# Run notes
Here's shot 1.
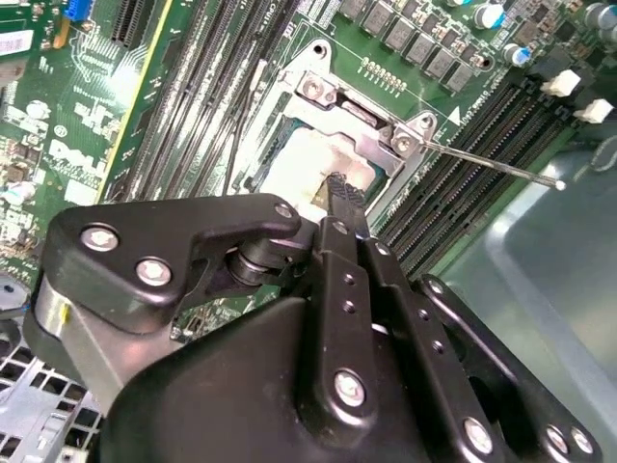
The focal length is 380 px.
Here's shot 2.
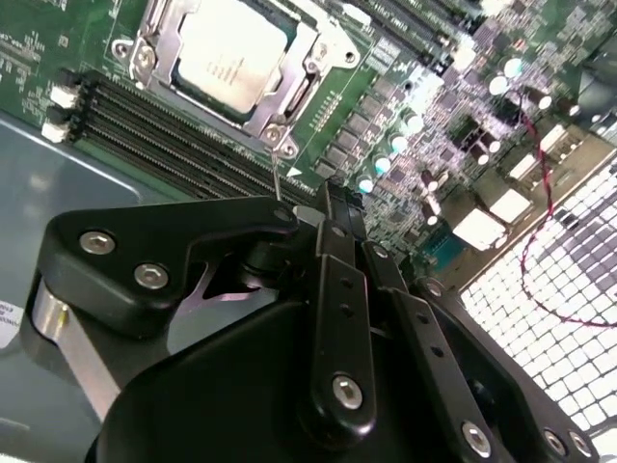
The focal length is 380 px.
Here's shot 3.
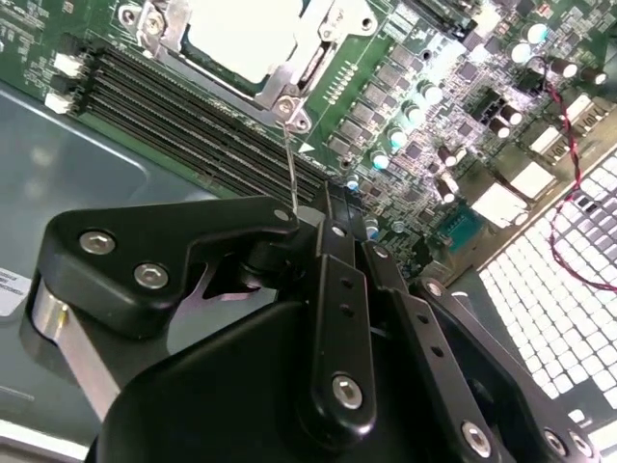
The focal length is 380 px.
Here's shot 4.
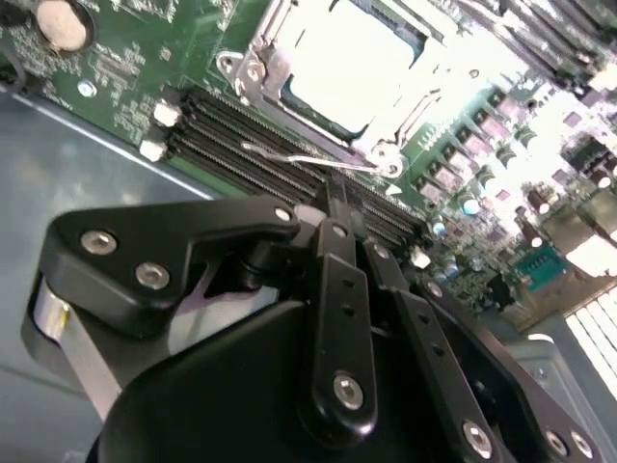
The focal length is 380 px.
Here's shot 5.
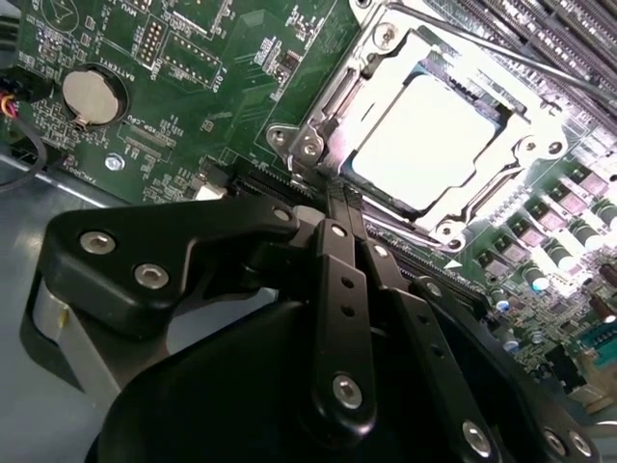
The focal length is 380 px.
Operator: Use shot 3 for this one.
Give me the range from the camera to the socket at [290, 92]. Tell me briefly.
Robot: Close to 187 mm.
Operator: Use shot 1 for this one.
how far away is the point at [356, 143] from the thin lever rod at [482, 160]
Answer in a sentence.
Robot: The distance is about 54 mm.
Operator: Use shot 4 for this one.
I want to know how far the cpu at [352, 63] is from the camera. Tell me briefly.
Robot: Around 160 mm.
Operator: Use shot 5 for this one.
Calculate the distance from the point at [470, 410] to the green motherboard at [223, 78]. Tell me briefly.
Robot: Just about 128 mm.
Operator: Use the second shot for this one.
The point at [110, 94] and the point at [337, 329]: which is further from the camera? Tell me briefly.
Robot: The point at [110, 94], I'd say.
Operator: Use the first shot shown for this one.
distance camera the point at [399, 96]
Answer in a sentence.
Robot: That's 163 mm.
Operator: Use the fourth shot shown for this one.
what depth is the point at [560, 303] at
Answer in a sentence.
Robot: It's about 206 mm away.
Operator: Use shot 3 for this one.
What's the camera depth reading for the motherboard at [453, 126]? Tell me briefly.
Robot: Depth: 198 mm.
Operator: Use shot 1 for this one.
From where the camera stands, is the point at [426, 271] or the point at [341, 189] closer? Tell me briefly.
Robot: The point at [341, 189], I think.
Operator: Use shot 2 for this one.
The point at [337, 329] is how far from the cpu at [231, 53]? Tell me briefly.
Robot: Straight line: 147 mm.
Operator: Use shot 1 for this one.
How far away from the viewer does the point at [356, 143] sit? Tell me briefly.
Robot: About 167 mm.
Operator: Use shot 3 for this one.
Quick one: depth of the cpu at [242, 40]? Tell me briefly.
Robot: Approximately 171 mm.
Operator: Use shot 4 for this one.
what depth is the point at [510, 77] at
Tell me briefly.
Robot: 167 mm from the camera.
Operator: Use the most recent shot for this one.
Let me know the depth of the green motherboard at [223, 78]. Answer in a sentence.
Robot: The green motherboard at [223, 78] sits about 139 mm away.
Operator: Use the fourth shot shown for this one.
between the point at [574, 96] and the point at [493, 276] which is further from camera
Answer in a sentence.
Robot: The point at [493, 276] is the more distant one.
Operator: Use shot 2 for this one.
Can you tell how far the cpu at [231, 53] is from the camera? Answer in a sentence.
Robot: It's about 174 mm away.
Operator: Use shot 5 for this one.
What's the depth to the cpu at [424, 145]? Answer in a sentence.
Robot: I'd say 143 mm.
